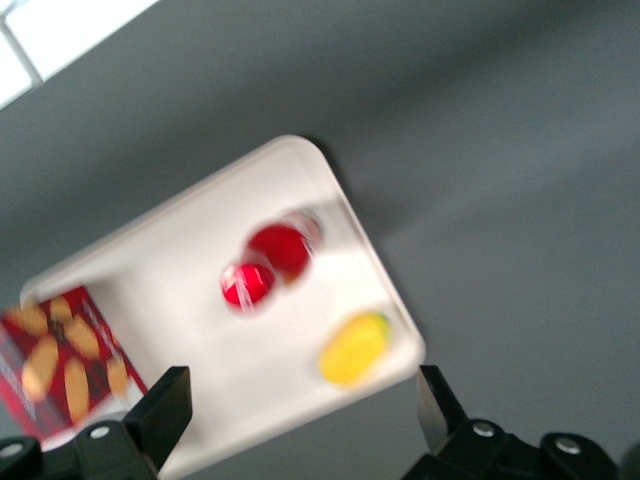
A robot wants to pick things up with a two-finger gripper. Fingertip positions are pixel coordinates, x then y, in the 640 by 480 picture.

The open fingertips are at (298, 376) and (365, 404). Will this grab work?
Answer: No

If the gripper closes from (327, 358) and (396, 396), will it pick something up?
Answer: No

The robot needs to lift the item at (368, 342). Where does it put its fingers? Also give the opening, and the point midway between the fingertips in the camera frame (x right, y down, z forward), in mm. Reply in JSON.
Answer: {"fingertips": [[327, 324], [384, 361]], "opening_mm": 72, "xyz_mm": [33, 108, 405]}

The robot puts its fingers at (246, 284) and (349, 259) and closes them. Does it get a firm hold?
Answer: No

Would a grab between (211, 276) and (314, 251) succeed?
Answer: Yes

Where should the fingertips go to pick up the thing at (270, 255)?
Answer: [[253, 220], [276, 325]]

